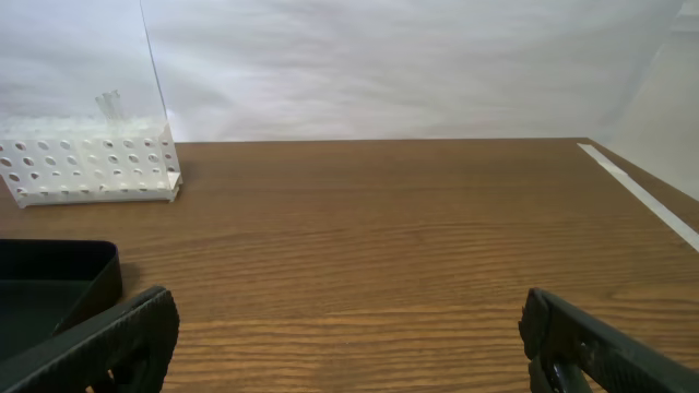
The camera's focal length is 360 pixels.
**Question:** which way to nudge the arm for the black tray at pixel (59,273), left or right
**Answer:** For the black tray at pixel (59,273), it's left.

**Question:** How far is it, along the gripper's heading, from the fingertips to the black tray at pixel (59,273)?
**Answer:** Roughly 17.6 centimeters.

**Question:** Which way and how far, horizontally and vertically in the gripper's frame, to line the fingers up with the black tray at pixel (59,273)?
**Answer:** It's 26.7 centimeters left and 13.9 centimeters down in the gripper's frame.

